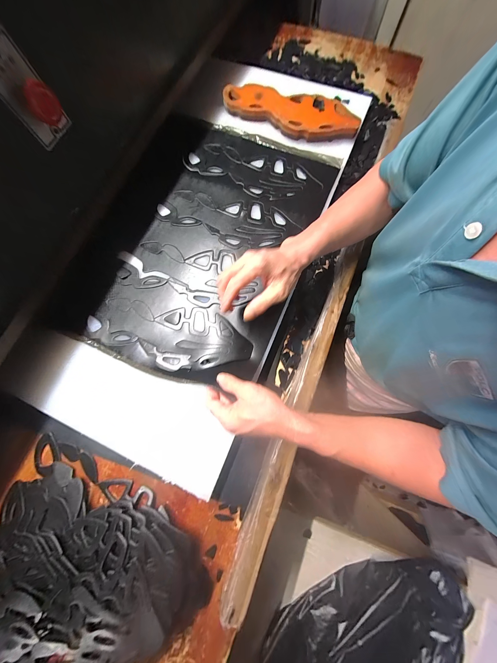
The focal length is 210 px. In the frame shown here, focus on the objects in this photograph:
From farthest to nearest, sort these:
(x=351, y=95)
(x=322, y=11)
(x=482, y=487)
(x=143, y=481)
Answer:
(x=322, y=11)
(x=351, y=95)
(x=143, y=481)
(x=482, y=487)

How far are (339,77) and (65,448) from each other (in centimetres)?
104.8

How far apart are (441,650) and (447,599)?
6.2 cm

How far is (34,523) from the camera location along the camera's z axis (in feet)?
1.079

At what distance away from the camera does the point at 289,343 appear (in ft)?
1.349

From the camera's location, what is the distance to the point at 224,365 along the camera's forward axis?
1.188 feet

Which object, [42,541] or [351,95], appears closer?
[42,541]

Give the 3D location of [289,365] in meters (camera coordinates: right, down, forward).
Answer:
(0.077, 0.064, 0.401)

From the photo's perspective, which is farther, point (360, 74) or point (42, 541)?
point (360, 74)

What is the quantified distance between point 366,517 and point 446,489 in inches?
33.94

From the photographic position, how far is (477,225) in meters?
0.165

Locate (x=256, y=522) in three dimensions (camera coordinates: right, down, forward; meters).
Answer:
(0.012, 0.287, 0.318)

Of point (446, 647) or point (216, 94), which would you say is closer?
point (446, 647)

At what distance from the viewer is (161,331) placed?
388 mm

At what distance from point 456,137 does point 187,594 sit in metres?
0.638

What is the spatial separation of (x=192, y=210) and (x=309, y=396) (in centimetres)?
44.2

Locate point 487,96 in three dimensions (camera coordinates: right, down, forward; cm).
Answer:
(22.1, -21.7, 19.5)

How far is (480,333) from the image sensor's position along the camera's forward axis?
17.5 cm

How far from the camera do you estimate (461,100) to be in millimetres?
223

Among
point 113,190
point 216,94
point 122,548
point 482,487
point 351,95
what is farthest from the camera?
point 216,94

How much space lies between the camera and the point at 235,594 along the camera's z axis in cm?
29.5

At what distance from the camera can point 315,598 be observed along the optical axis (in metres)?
0.439

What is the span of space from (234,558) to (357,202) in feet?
1.918
